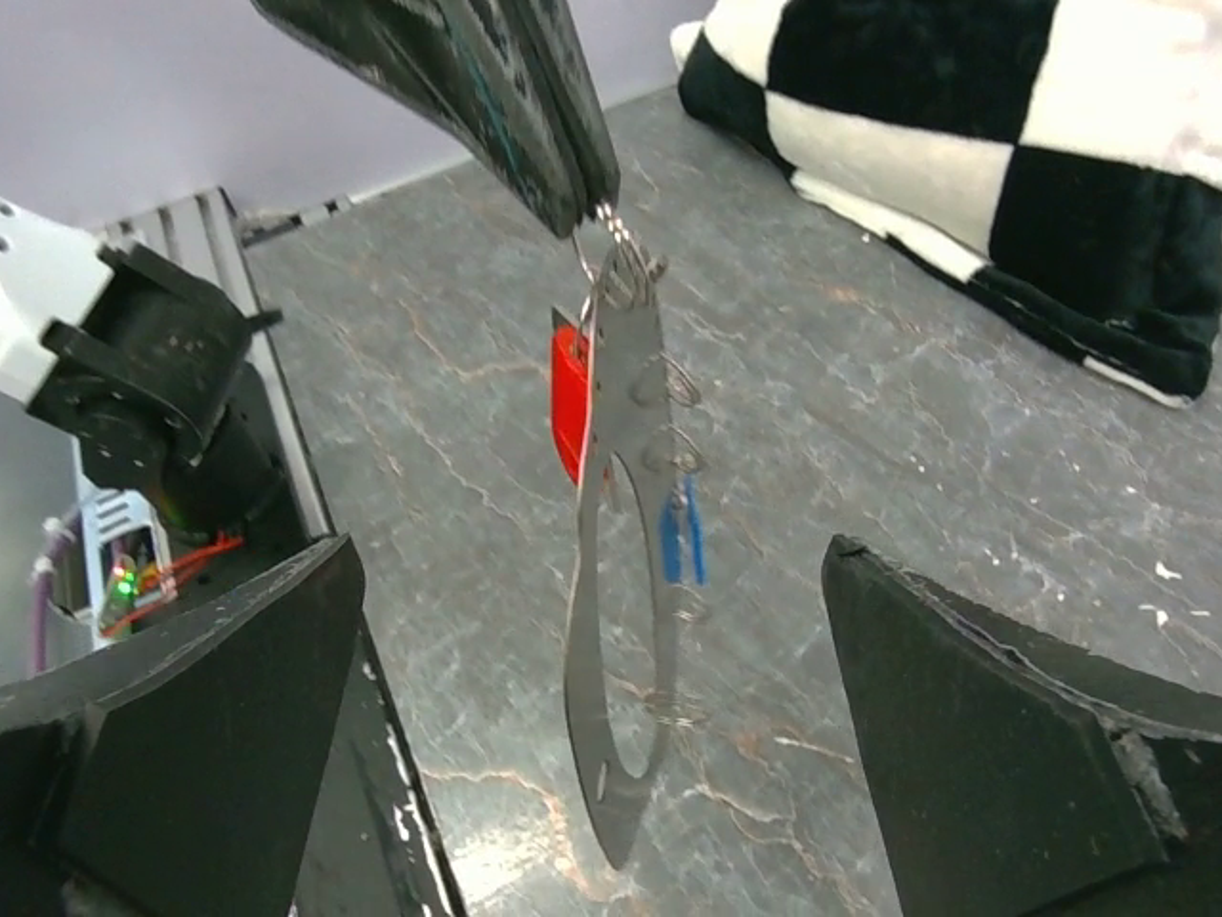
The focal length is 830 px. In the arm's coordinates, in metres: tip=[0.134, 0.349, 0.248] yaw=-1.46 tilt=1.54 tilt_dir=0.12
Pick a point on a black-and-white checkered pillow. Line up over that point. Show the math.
Black-and-white checkered pillow: at (1022, 132)
Where the gripper would land: (651, 854)
Gap right in the image ≈ 0.211 m
Gap up in the image ≈ 0.322 m
Image right, in the arm's axes = (cos(yaw), sin(yaw)) = (cos(-1.46), sin(-1.46)) = (0.111, -0.994)
Image up, in the arm's axes = (-sin(yaw), cos(yaw)) = (0.994, 0.111)
Move = gap right × image right + gap up × image up = 0.211 × (0.111, -0.994) + 0.322 × (0.994, 0.111) = (0.343, -0.174) m
Goal = tip + move = (0.134, 0.349) + (0.343, -0.174) = (0.477, 0.175) m
Distance to move = √(0.343² + (-0.174)²) = 0.385 m
Lined up before moving (within 0.02 m)? 0.385 ≥ 0.02, so no
